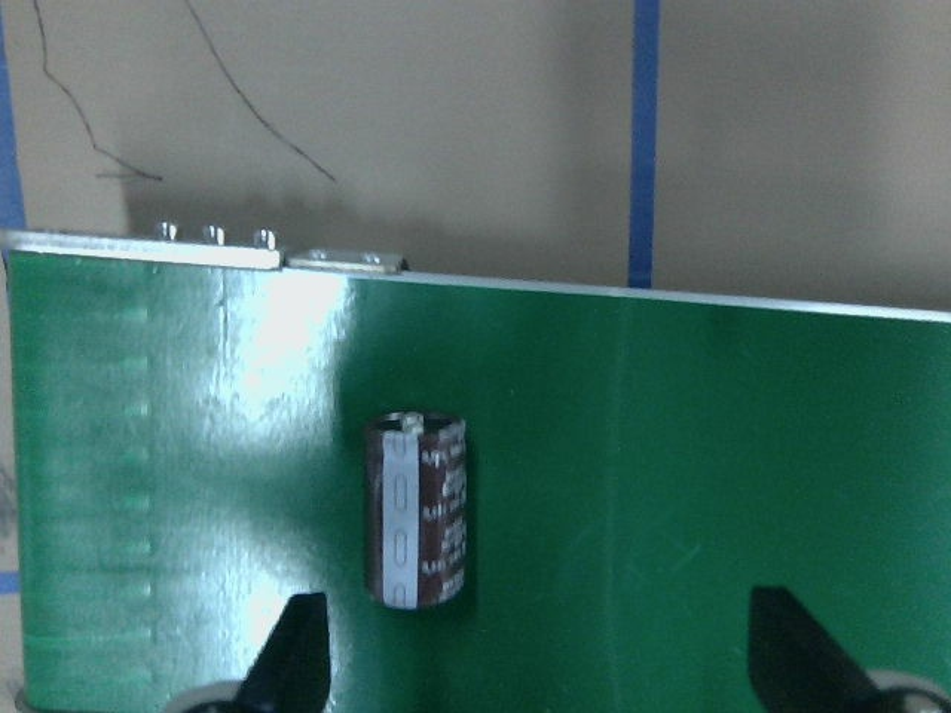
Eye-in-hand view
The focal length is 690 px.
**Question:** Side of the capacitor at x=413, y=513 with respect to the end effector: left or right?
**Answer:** Left

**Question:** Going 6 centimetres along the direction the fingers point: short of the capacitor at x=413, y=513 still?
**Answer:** No

